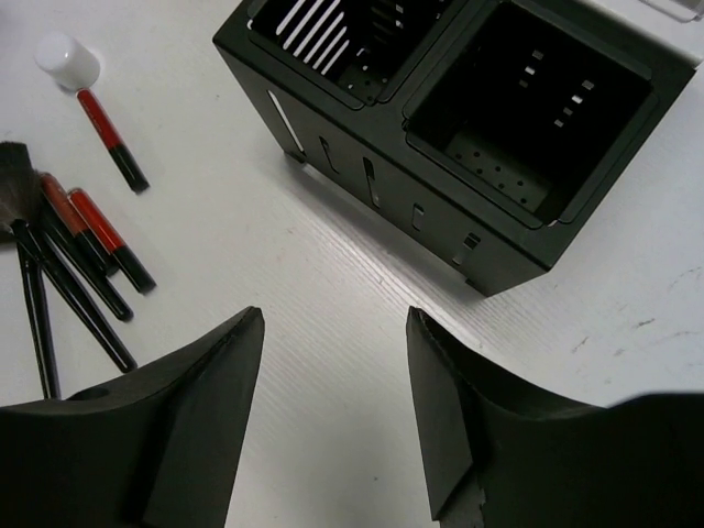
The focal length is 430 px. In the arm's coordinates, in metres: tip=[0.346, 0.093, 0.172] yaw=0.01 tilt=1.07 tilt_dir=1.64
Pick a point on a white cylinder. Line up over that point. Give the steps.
White cylinder: at (62, 55)
Spot straight below the gripper: (367, 334)
Error right in the picture ≈ -0.237 m
Error up in the picture ≈ 0.213 m
Picture right, in the arm's axes = (cos(yaw), sin(yaw)) = (cos(0.01), sin(0.01)) = (1.000, 0.010)
Picture up, in the arm's axes = (-sin(yaw), cos(yaw)) = (-0.010, 1.000)
Move = error right * picture right + error up * picture up = -0.237 * (1.000, 0.010) + 0.213 * (-0.010, 1.000) = (-0.239, 0.211) m
New position = tip + move = (0.346, 0.093) + (-0.239, 0.211) = (0.107, 0.304) m
Distance to move = sqrt((-0.239)^2 + 0.211^2) = 0.319 m
Lined up before the move (within 0.02 m)? 0.319 >= 0.02, so no
